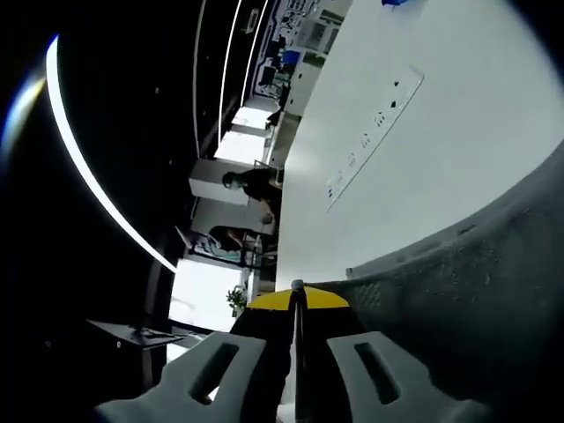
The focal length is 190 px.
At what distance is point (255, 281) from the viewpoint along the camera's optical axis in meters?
1.97

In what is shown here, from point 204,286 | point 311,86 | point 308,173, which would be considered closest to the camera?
point 308,173

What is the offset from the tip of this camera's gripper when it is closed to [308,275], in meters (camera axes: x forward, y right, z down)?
(0.241, 0.022, 0.091)

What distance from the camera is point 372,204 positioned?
0.697ft

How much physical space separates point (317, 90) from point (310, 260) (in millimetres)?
596

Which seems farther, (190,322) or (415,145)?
(190,322)

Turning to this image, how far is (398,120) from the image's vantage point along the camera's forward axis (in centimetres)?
17.6

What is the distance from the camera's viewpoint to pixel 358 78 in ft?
0.94

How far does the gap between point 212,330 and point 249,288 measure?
176.2 cm

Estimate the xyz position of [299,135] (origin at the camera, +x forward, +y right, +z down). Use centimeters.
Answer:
(79.4, 2.8, -31.2)

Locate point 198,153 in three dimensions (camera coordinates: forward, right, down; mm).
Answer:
(4244, -2426, -1324)

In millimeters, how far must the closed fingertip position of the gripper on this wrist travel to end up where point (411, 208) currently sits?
113

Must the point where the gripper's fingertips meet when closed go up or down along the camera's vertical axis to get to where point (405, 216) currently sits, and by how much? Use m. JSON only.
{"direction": "up", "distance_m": 0.045}

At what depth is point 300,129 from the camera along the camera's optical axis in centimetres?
80.5

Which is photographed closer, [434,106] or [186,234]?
[434,106]

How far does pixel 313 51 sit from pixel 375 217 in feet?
7.85

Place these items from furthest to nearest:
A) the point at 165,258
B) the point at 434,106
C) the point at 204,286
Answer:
1. the point at 204,286
2. the point at 165,258
3. the point at 434,106

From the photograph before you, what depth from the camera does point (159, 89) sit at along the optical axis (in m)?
1.97

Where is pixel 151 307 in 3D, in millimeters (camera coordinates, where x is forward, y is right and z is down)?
(2715, -3112, 2263)

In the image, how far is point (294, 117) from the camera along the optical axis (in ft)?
8.65

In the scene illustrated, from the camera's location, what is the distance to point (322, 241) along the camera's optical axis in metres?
0.34

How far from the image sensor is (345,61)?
364 mm

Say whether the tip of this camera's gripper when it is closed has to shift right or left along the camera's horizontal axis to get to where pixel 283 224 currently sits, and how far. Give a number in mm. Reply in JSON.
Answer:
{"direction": "left", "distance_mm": 51}

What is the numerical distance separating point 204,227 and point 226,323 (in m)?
2.45

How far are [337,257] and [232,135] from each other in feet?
19.74

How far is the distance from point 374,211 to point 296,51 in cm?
318.8

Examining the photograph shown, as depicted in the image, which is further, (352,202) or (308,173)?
(308,173)
